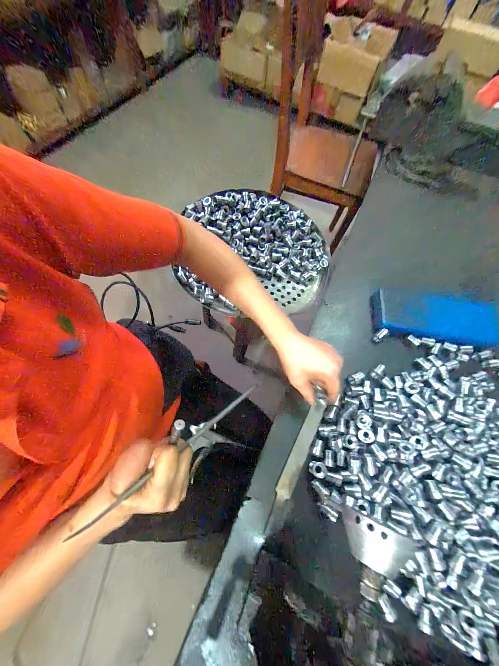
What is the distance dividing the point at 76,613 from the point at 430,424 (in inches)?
49.30

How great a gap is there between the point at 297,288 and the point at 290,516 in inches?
17.33

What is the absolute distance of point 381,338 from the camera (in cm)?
44.2

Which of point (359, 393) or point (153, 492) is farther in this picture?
point (359, 393)

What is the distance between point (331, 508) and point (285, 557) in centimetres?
8.8

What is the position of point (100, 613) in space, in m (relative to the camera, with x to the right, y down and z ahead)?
(-0.508, 0.954, 0.761)

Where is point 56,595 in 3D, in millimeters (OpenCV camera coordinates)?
(-682, 924, 788)

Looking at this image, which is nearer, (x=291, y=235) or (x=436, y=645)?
(x=436, y=645)

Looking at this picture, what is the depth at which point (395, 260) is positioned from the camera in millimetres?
499

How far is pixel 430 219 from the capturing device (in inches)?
17.81

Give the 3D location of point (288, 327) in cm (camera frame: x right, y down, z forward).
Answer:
(5.7, -0.8, 33.0)

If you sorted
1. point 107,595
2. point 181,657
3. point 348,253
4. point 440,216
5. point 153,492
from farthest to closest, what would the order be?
point 107,595 → point 348,253 → point 440,216 → point 181,657 → point 153,492

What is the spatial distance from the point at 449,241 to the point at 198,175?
57.0 cm

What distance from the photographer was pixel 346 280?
1.735 feet

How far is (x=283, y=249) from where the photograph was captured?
55.3 cm

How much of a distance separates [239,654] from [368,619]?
0.160 meters

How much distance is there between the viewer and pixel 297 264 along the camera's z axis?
1.797 ft

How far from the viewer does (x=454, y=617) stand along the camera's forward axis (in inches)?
11.34

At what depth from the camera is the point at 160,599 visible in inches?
31.37

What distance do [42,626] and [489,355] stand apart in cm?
149.7

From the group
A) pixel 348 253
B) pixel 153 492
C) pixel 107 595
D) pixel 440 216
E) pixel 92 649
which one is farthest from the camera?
pixel 107 595

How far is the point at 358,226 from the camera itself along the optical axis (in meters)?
0.524

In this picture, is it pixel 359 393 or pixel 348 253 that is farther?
pixel 348 253
